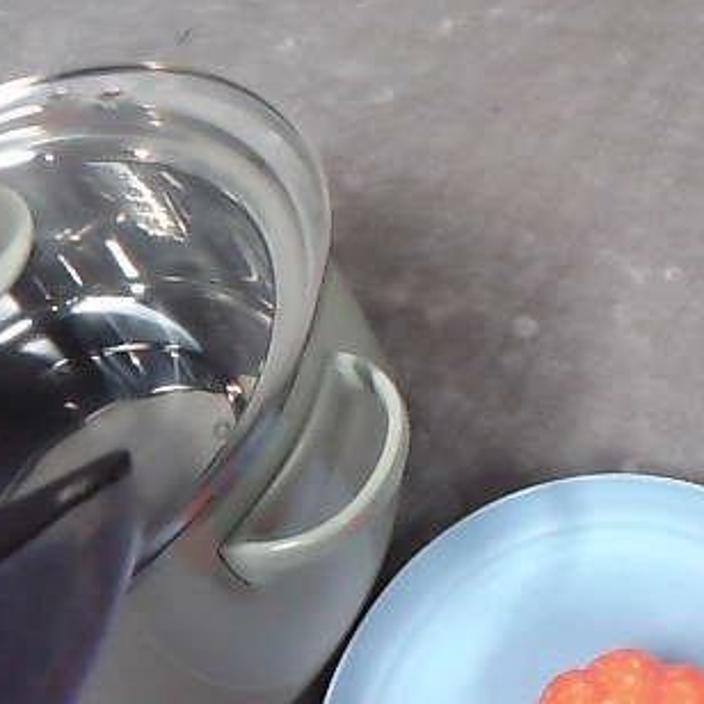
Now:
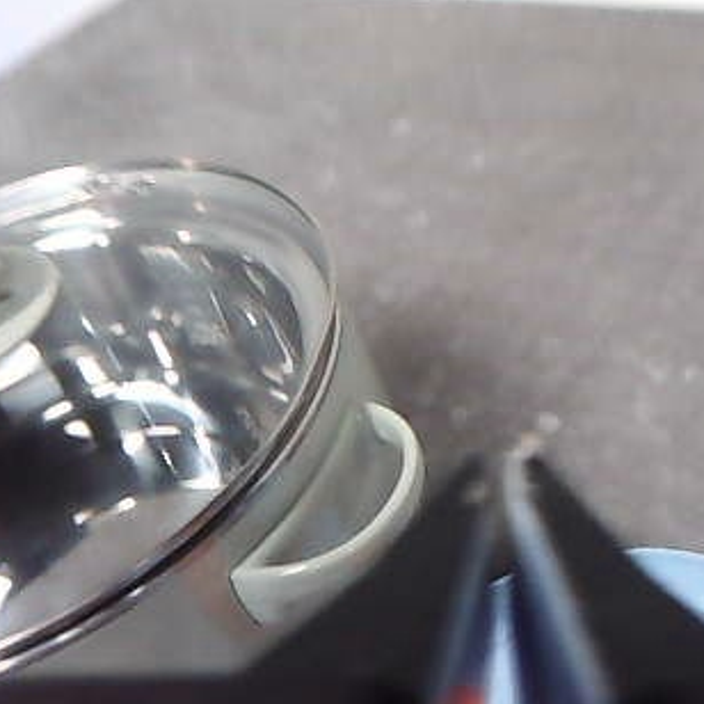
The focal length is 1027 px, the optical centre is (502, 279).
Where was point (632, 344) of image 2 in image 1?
[610, 240]
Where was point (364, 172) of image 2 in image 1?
[325, 39]
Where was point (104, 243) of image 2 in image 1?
[49, 162]
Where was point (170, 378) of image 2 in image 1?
[136, 288]
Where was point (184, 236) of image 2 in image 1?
[134, 156]
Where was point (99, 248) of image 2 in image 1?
[44, 167]
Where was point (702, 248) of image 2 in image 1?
[684, 130]
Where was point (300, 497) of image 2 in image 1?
[275, 463]
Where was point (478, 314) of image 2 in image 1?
[452, 206]
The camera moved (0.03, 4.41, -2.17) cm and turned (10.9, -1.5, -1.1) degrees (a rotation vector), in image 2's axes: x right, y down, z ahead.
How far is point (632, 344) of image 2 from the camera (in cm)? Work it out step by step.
Match in image 1: (610, 240)
Lens distortion: small
Corrected for the turn = (610, 240) rotated by (-10.9, 1.5, 1.1) degrees = (638, 439)
Parallax in y = 439 - 344 = 95 px
Pixels from centre = 439 - 279 = 160 px
Depth = (focal length * move down - pixels from centre * move ahead) / parallax = (1027 * 4.41 - 160 * (-2.17)) / 95 = (4529.07 - (-347.2)) / 95 = 4876.27 / 95 = 51.3 cm
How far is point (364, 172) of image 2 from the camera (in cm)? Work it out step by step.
Match in image 1: (325, 39)
Lens distortion: small
Corrected for the turn = (325, 39) rotated by (-10.9, 1.5, 1.1) degrees = (359, 236)
Parallax in y = 236 - 172 = 64 px
Pixels from centre = 236 - 279 = -43 px
Depth = (focal length * move down - pixels from centre * move ahead) / parallax = (1027 * 4.41 - (-43) * (-2.17)) / 64 = (4529.07 - 93.31) / 64 = 4435.76 / 64 = 69.3 cm
